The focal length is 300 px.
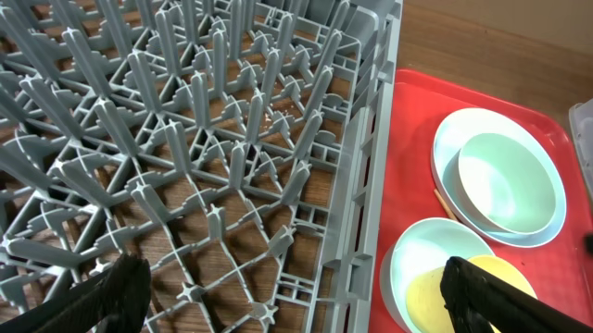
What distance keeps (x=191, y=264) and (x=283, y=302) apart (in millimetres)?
90

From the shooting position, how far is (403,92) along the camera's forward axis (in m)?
0.415

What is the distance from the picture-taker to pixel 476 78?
46.6 centimetres

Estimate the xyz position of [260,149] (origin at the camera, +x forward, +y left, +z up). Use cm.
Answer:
(31.7, 3.8, 1.9)

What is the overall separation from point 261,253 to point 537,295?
31.1cm

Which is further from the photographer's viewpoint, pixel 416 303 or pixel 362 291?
pixel 416 303

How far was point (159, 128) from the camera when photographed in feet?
0.992

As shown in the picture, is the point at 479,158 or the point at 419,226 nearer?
the point at 419,226

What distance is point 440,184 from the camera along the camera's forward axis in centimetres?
35.1

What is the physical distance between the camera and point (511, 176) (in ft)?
1.226

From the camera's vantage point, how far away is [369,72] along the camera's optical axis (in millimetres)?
344

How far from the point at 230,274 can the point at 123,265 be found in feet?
0.633

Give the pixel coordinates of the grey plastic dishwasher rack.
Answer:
(186, 139)

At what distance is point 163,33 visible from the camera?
0.916 feet

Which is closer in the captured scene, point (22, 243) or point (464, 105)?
point (22, 243)

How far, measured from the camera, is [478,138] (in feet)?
1.170

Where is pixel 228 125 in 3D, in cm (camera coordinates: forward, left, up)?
(33.0, 7.5, 4.6)

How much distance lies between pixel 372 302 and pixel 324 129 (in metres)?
0.193
